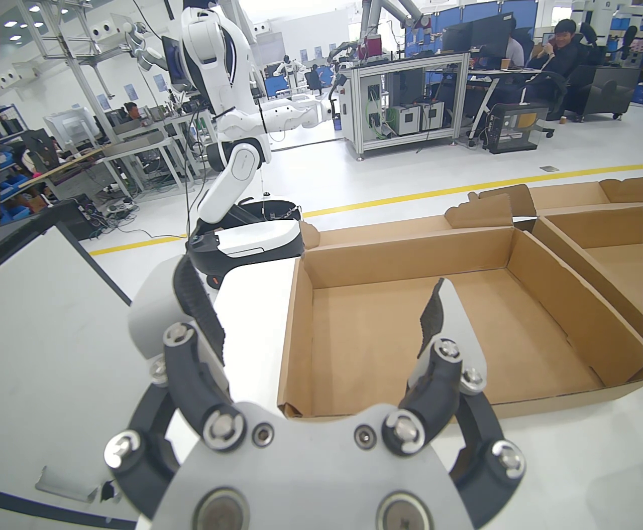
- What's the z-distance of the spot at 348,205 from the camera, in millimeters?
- 2084 mm.
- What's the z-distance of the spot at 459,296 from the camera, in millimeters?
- 328 mm.
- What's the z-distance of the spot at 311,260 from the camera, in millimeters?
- 371 mm.
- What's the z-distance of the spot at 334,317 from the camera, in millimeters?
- 339 mm.
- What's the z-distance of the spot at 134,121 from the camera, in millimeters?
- 3078 mm.
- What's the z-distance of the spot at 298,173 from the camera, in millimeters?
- 2827 mm.
